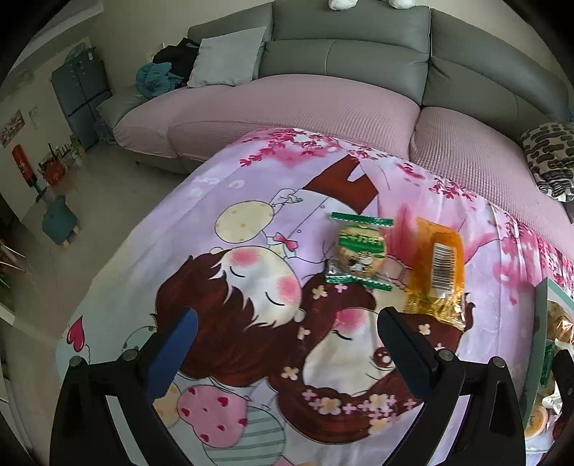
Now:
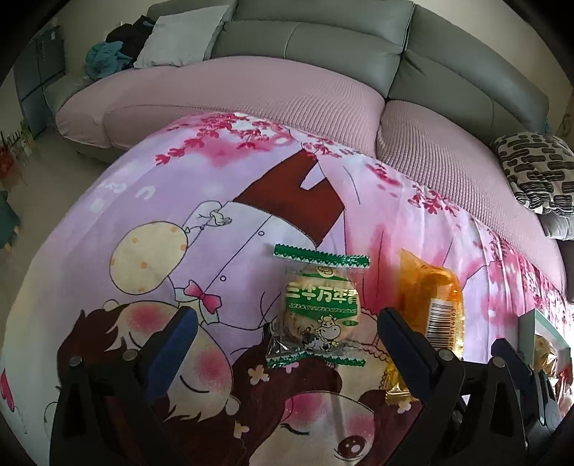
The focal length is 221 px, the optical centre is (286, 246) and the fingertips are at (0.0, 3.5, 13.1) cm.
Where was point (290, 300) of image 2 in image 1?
[341, 239]
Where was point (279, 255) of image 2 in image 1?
[334, 218]
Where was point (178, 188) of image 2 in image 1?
[260, 181]
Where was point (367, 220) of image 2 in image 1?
[394, 201]
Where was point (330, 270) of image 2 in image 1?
[366, 224]
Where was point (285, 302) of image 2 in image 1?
[338, 241]
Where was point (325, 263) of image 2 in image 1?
[363, 222]
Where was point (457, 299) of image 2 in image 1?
[456, 246]
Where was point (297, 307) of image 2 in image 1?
[345, 243]
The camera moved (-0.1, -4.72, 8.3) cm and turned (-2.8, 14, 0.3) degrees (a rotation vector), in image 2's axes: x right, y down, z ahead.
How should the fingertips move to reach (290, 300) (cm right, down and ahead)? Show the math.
Same point in image 1: (341, 239)
Lens distortion: small
Without the rotation = (341, 239) rotated by (2.8, -14, -0.3) degrees = (286, 228)
Shift in y = 228 - 300 = -72 px
Pixels from centre = 228 - 246 = -18 px
Depth = (focal length * move down - pixels from centre * move ahead) / shift = (221 * (-4.72) - (-18) * 8.3) / (-72) = (-1043.12 - (-149.4)) / (-72) = -893.72 / (-72) = 12.4 cm
Right of the camera = (x - centre x) * depth / focal length = (290 - 286) * 12.4 / 221 = 0.2 cm
Down from the camera = (y - centre y) * depth / focal length = (300 - 246) * 12.4 / 221 = 3.0 cm
Offset = (right, down, depth) - fingertips = (0.2, 3.0, 12.4) - (0.0, 3.5, 13.1) = (0.2, -0.5, -0.7) cm
Between the fingers? yes
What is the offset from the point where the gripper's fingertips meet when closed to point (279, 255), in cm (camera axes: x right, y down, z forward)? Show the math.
Same point in image 1: (334, 218)
Lens distortion: small
Without the rotation = (334, 218) rotated by (2.8, -14, -0.3) degrees = (279, 208)
Shift in y = 208 - 255 = -47 px
Pixels from centre = 208 - 246 = -38 px
Depth = (focal length * move down - pixels from centre * move ahead) / shift = (221 * (-4.72) - (-38) * 8.3) / (-47) = (-1043.12 - (-315.4)) / (-47) = -727.72 / (-47) = 15.5 cm
Right of the camera = (x - centre x) * depth / focal length = (279 - 286) * 15.5 / 221 = -0.5 cm
Down from the camera = (y - centre y) * depth / focal length = (255 - 246) * 15.5 / 221 = 0.6 cm
Offset = (right, down, depth) - fingertips = (-0.5, 0.6, 15.5) - (0.0, 3.5, 13.1) = (-0.5, -2.9, 2.4) cm
Between the fingers? no
